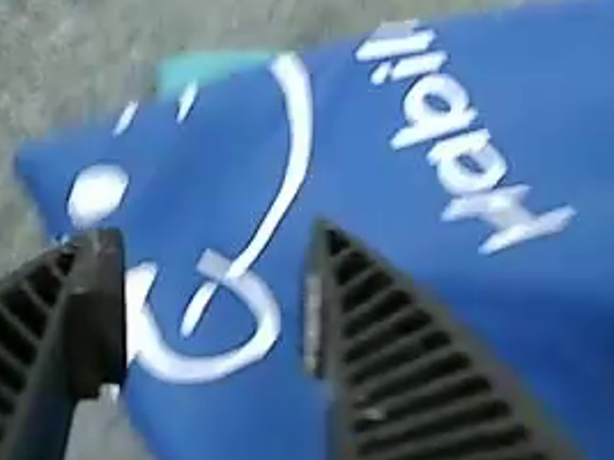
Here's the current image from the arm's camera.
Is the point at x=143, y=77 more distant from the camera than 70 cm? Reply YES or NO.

NO

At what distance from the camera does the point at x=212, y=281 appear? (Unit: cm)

Approximately 20.6 cm.

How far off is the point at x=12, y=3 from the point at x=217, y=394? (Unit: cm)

They're about 12.6 cm apart.

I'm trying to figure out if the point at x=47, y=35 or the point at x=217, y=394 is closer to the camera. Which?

The point at x=217, y=394, I think.

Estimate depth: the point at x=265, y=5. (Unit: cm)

The camera is 29.7 cm from the point at x=265, y=5.

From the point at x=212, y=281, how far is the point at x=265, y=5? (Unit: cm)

Somewhere around 11.8 cm.

